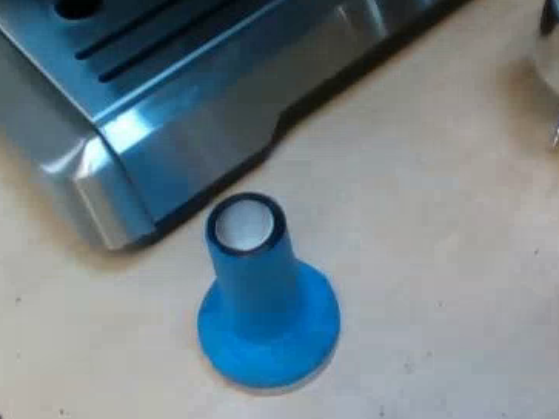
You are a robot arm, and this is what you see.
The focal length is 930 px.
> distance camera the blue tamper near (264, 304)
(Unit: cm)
~29.6 cm
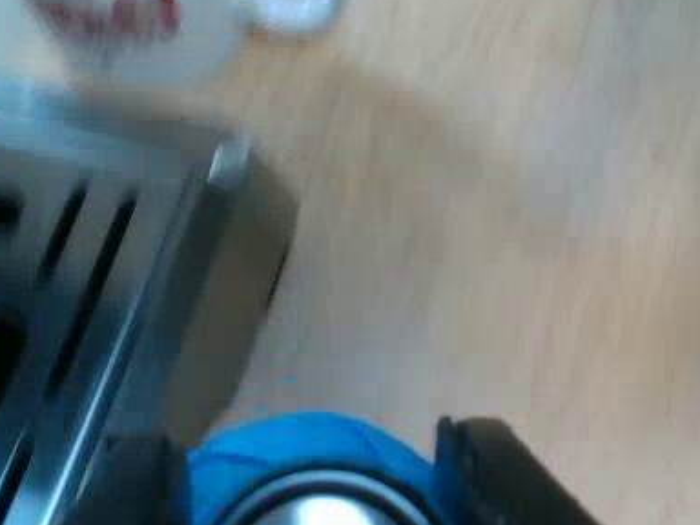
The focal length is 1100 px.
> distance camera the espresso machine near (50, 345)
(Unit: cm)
~29.6 cm
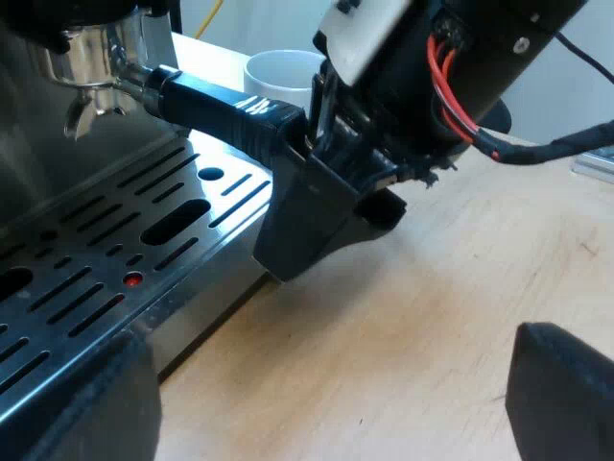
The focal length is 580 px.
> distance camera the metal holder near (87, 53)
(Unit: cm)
~28.1 cm
